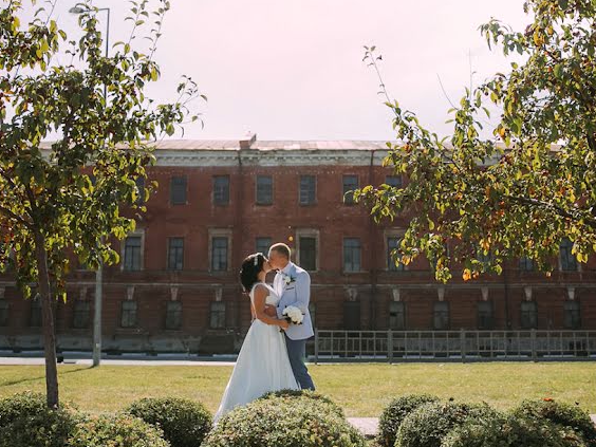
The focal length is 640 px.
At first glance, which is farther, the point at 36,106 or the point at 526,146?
the point at 526,146

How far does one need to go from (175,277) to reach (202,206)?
426 centimetres

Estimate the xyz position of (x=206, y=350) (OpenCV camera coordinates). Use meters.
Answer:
(-4.67, 6.45, 33.02)

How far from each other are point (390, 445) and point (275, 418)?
363 cm

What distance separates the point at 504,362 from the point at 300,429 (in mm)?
21731

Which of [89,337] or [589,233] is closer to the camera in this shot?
[589,233]

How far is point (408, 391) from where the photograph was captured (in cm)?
1428

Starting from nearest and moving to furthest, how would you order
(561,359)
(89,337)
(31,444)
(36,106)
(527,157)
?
(31,444) < (36,106) < (527,157) < (561,359) < (89,337)

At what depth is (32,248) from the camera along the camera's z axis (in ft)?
23.7

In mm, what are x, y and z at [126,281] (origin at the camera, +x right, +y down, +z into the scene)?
(-9654, 3253, 36100)

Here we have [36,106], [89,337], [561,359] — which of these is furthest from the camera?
[89,337]

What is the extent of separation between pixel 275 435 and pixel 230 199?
32462mm

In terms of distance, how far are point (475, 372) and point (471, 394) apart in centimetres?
635

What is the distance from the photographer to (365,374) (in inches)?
751

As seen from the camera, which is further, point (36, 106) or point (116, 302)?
point (116, 302)

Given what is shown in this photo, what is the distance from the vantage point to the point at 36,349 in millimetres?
34952

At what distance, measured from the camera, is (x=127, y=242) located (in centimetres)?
3697

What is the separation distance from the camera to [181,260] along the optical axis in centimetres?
3642

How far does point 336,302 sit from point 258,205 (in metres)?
7.00

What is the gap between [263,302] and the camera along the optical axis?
24.6 ft

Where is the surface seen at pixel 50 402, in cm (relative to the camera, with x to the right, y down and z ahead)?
(-269, 193, 701)

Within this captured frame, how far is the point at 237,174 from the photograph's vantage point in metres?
36.8

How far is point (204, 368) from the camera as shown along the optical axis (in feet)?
71.5
